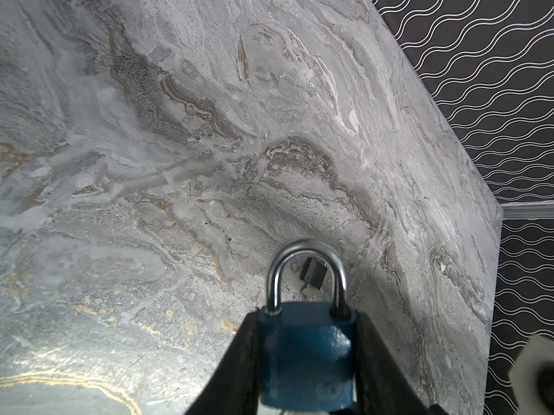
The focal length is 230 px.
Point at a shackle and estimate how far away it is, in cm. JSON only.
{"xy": [311, 247], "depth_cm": 8.5}
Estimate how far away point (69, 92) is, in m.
0.187
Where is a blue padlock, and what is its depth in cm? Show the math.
Location: (306, 330)
Edges: (258, 324), (356, 325)
Size in pixels = √((356 - 258)² + (325 - 324)²) = 98 px
Physical size ≈ 3.4 cm
Depth = focal length · physical size / size in pixels = 230 · 3.4 / 98 = 8.0 cm
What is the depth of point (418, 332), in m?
0.428
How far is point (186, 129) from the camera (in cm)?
23.4
